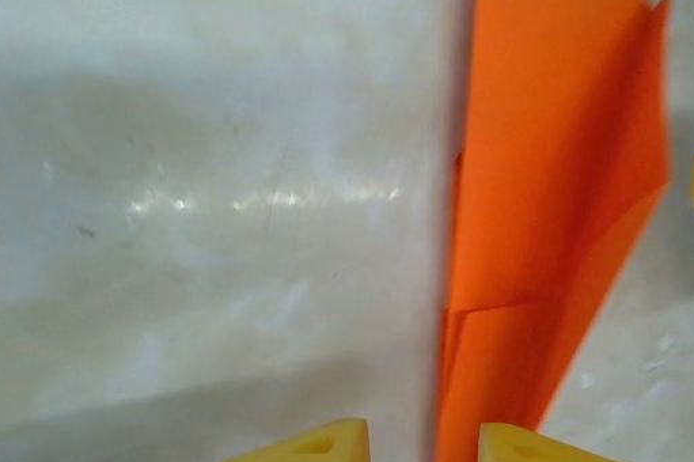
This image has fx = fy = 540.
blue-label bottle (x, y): Not in frame
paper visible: Yes
